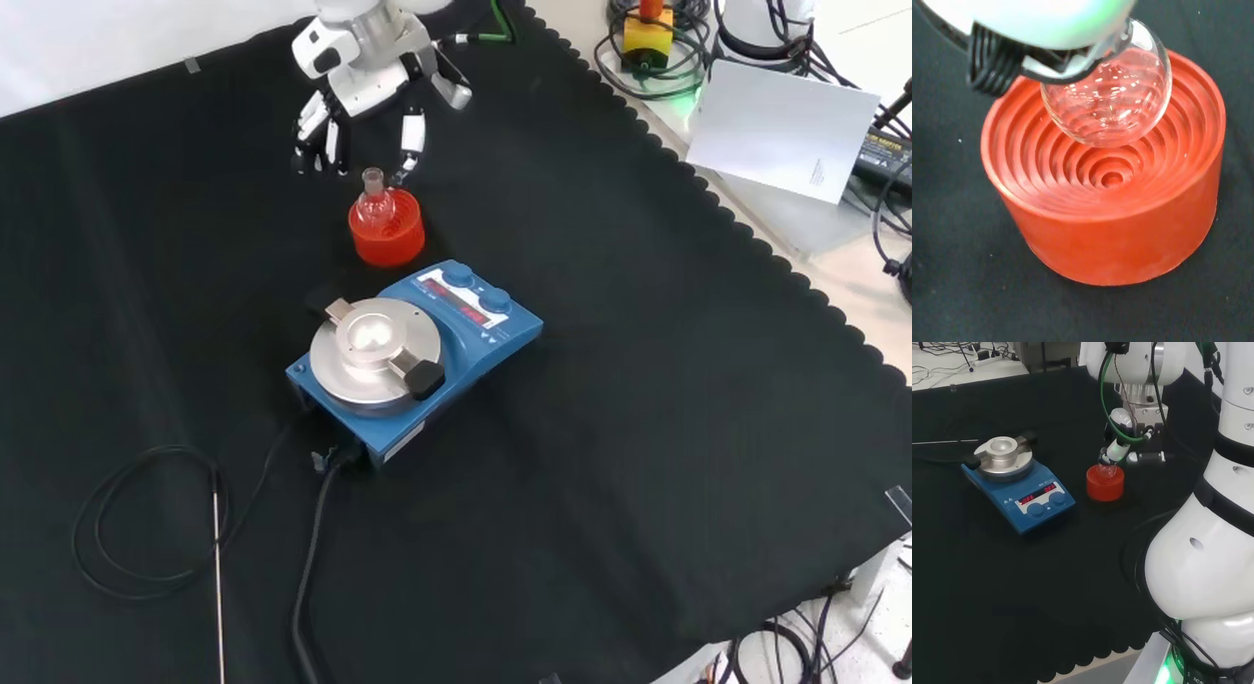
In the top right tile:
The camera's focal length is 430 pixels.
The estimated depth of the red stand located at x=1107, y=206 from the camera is 15.3 cm.
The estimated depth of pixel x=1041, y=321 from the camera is 17.6 cm.
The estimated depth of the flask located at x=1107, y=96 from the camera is 15.0 cm.
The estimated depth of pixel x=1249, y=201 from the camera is 19.3 cm.
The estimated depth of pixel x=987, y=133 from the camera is 16.9 cm.
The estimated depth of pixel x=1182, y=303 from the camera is 17.2 cm.
